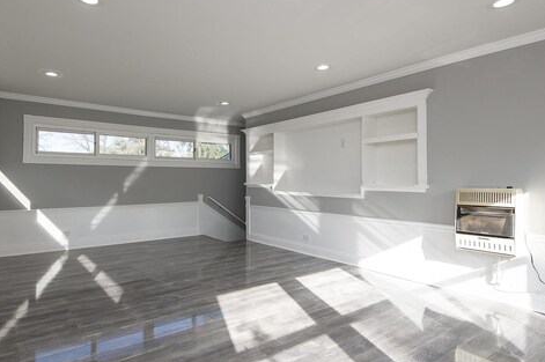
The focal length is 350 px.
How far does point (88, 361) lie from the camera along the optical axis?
2.26 m

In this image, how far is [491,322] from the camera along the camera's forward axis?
10.6ft

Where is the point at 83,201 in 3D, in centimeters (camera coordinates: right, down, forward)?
(-334, 37, 583)

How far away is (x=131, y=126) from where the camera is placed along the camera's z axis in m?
6.37

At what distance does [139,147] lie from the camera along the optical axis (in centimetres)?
657

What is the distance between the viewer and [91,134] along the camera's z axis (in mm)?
5971

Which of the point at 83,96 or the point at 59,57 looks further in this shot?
the point at 83,96

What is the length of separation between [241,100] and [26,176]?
12.2 feet

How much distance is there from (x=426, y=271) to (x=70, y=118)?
19.2 feet

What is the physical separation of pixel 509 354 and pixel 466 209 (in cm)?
148

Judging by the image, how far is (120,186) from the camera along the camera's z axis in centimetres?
626

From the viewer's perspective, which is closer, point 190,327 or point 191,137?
point 190,327

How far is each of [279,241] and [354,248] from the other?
5.24 feet

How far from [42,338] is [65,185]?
3741 millimetres

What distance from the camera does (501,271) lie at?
3.74m

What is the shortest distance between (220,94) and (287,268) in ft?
9.27

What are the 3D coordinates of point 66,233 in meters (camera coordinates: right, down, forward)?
(-3.53, 0.89, 5.63)

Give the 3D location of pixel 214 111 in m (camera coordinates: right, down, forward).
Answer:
(-1.15, -1.36, 6.68)

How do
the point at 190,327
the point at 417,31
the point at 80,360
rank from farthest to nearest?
the point at 417,31 > the point at 190,327 > the point at 80,360

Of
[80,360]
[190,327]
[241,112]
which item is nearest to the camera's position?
[80,360]

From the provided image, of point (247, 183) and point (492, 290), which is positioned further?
point (247, 183)

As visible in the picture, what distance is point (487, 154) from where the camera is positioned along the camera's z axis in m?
3.81

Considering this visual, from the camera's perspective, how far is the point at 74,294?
138 inches
